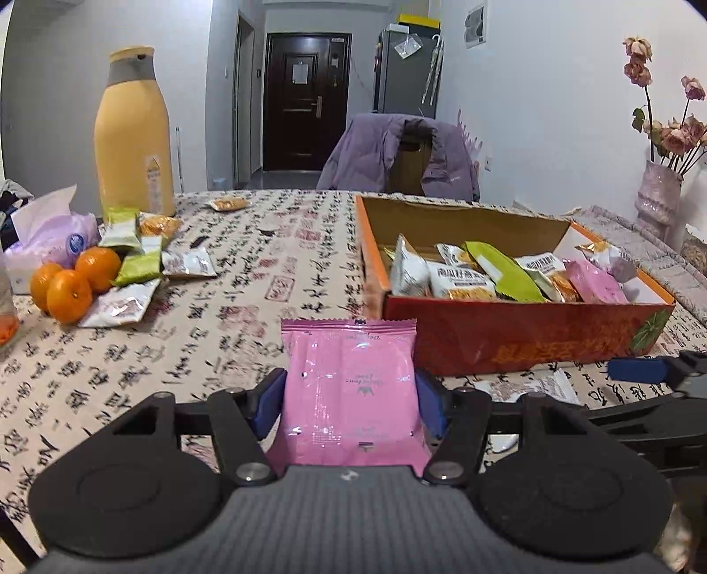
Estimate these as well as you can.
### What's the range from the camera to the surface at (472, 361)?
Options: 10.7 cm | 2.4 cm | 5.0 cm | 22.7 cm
22.7 cm

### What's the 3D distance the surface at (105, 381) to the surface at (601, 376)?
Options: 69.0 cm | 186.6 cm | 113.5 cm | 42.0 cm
42.0 cm

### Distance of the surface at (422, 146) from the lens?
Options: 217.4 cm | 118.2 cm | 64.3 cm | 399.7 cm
118.2 cm

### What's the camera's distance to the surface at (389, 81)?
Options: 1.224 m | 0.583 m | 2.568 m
2.568 m

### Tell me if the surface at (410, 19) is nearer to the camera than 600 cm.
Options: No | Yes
Yes

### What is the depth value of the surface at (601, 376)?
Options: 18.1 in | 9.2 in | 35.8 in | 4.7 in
9.2 in

